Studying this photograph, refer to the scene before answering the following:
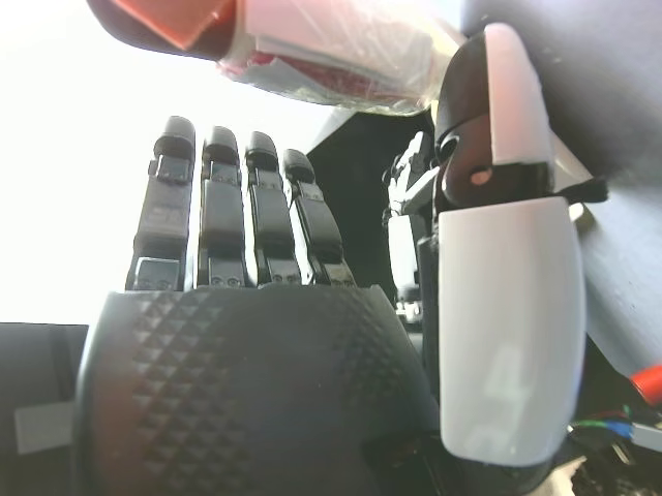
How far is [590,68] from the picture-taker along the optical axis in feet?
0.469

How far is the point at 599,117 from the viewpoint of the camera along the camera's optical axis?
159 mm

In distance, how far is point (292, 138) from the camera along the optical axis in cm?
56.4

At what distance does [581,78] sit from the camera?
0.152 m

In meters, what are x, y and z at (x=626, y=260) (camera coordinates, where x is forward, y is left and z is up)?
(0.234, -0.218, 0.004)

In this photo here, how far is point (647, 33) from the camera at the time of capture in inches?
4.17

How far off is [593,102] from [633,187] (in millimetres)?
53

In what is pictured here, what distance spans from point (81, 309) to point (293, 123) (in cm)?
58.1

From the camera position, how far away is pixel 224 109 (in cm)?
49.9

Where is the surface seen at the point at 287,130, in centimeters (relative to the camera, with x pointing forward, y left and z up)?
(55.5, 7.8, 23.0)

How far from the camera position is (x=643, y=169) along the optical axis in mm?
153

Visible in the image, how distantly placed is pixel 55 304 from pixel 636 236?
873 millimetres

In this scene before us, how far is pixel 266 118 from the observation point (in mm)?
532

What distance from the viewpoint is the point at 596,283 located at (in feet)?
1.104

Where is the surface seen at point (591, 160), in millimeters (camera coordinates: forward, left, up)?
(194, -158, 65)
